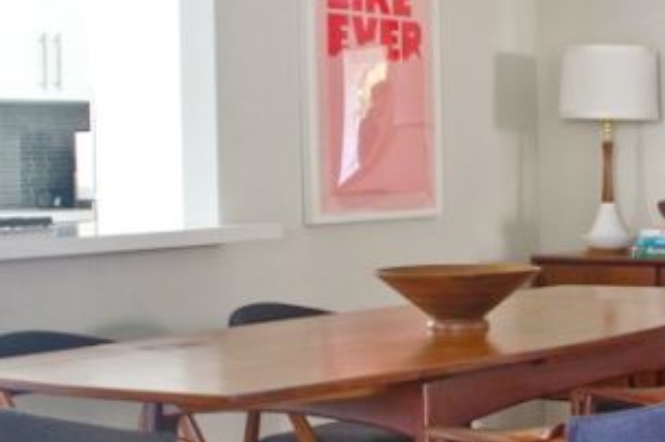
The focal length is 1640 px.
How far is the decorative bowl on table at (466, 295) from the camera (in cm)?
346.7
